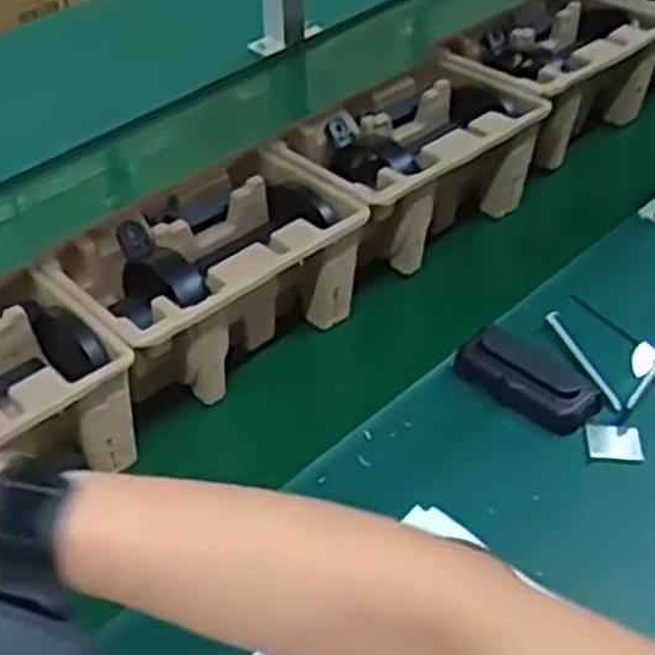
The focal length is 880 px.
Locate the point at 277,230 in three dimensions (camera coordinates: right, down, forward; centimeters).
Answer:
(-3.9, -7.3, 67.2)

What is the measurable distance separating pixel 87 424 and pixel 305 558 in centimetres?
30.4

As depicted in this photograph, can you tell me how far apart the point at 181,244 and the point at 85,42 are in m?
0.665

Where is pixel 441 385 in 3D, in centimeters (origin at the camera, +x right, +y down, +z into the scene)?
(8.7, 4.5, 67.9)

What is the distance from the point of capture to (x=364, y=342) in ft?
2.627

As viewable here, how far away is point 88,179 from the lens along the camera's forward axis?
2068mm

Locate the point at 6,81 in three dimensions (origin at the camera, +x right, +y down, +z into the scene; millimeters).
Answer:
(-415, -318, 1126)

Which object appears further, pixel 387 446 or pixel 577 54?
pixel 577 54

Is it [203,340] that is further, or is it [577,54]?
[577,54]

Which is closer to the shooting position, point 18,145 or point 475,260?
point 475,260

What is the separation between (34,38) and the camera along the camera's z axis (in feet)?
4.060

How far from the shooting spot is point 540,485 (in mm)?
642

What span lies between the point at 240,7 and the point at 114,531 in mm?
1062

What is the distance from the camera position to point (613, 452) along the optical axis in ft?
2.055

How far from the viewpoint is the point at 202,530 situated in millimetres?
336

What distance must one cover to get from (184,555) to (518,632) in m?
0.128

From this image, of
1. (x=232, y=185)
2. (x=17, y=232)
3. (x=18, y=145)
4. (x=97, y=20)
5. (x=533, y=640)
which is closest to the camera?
(x=533, y=640)

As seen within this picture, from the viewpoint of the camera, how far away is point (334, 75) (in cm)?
153.9

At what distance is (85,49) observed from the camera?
47.00 inches

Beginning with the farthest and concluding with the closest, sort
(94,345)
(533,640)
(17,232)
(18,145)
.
(17,232) > (18,145) > (94,345) > (533,640)

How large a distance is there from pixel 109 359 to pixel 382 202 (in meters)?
0.251

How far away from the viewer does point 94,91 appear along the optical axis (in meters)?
1.101

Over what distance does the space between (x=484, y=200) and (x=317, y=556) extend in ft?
1.923
